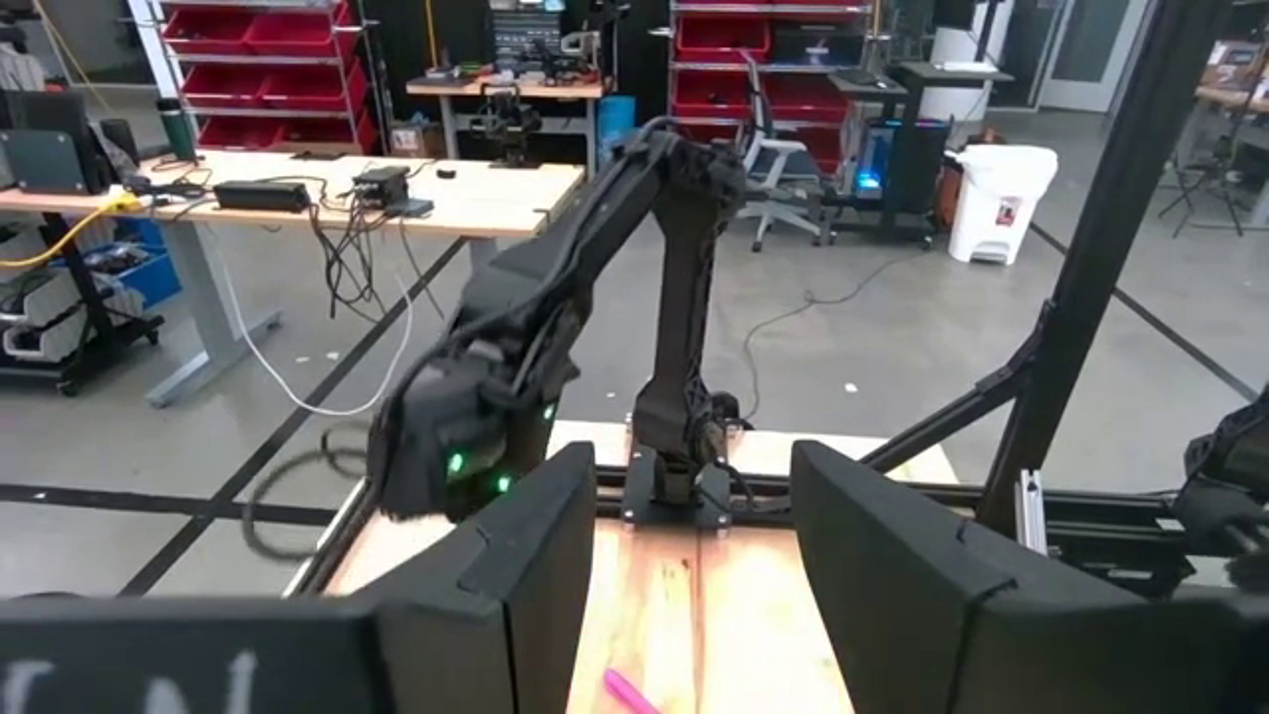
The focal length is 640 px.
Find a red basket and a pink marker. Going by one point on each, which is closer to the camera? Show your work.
Red basket: pixel (205, 30), depth ≈ 391.6 cm
Pink marker: pixel (619, 685), depth ≈ 57.5 cm
Compare the depths: 57.5 < 391.6
Closer to the camera: pink marker
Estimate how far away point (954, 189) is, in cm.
379.4
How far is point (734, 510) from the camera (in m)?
0.745
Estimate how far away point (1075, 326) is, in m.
0.586
